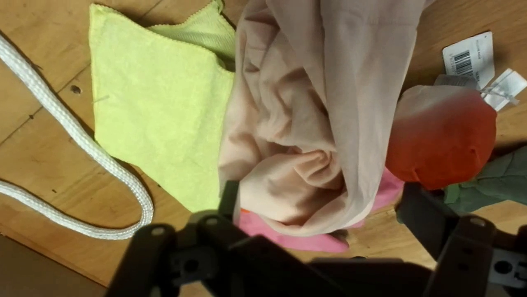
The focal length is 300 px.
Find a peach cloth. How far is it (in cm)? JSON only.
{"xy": [324, 50], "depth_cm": 17.1}
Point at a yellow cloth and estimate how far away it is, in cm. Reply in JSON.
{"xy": [162, 76], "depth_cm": 24.0}
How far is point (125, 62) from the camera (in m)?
0.239
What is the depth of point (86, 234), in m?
0.419
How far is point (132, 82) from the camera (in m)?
0.249
